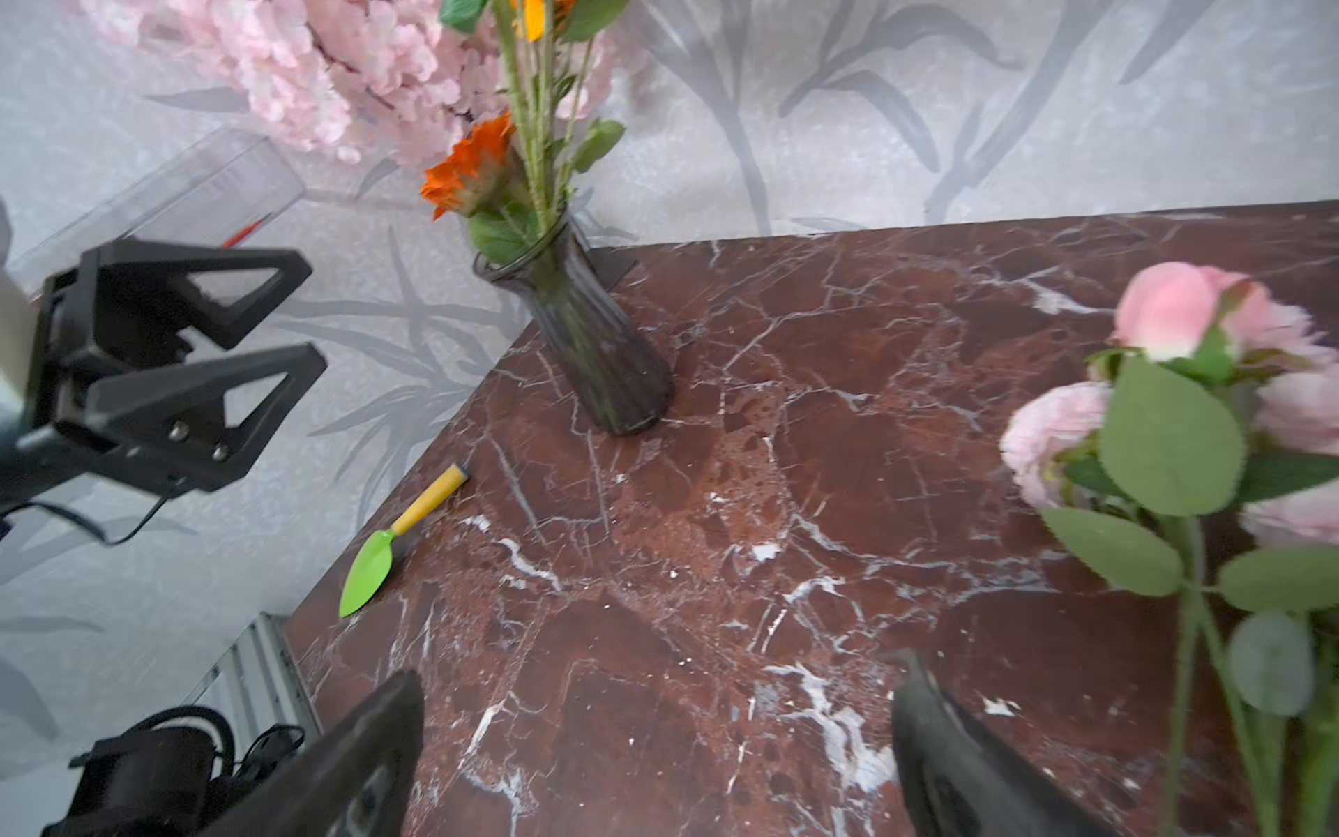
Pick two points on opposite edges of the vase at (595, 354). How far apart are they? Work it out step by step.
Physical size ≈ 20.7 cm
Edge pixels: (527, 251), (646, 429)
Size in the image = √((646 - 527)² + (429 - 251)²) = 214 px
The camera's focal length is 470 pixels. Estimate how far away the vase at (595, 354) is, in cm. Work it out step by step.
Depth = focal length × physical size / size in the image = 470 × 20.7 / 214 = 45.5 cm
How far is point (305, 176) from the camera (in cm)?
60.1
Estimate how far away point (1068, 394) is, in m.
0.269
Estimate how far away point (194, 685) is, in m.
0.614
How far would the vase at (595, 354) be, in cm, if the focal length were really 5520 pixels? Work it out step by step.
Depth = focal length × physical size / size in the image = 5520 × 20.7 / 214 = 533.9 cm
